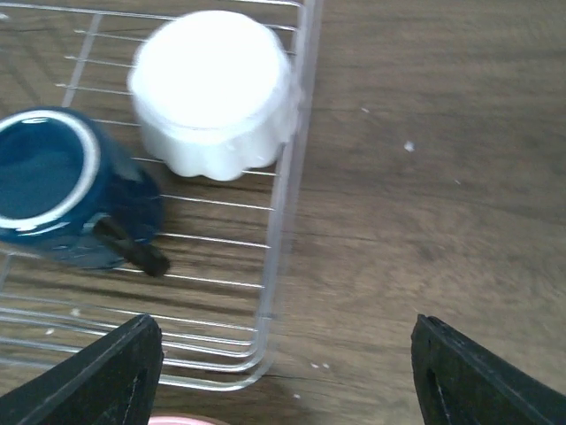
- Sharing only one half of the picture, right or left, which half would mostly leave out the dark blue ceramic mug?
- right
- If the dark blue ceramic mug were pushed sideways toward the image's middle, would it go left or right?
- right
